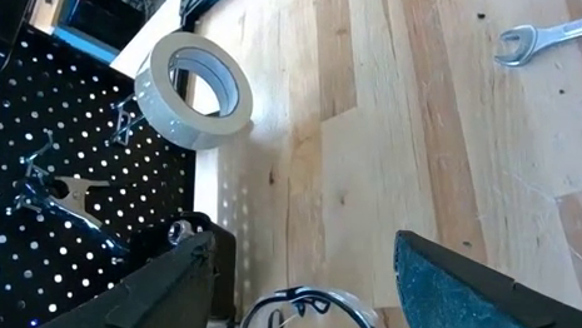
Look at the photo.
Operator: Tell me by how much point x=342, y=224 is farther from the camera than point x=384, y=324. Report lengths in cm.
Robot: about 5.7 cm
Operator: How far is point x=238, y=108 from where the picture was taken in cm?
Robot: about 41.6 cm
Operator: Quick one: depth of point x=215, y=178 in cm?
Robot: about 51.7 cm
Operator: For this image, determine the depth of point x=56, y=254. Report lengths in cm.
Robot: about 35.1 cm
